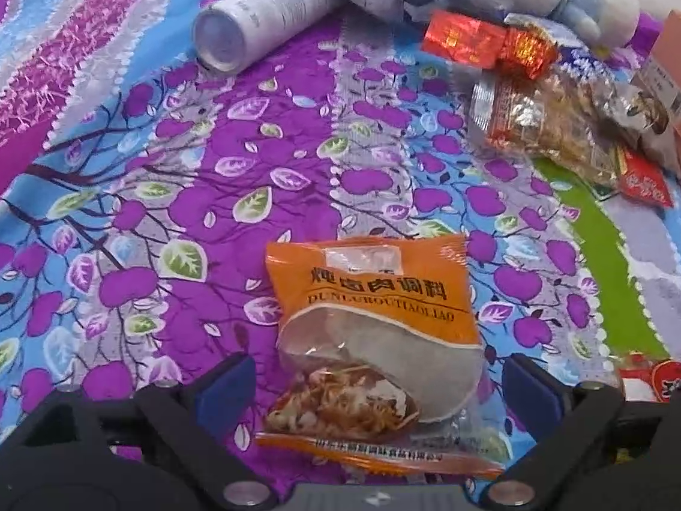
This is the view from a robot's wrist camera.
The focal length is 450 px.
1. Compared to 10 cm, is the plastic bag at pixel <379, 340> wider?
no
2. What's the distance to the plush toy at pixel <592, 1> from the camera position? A rough figure will do.
approximately 38 cm
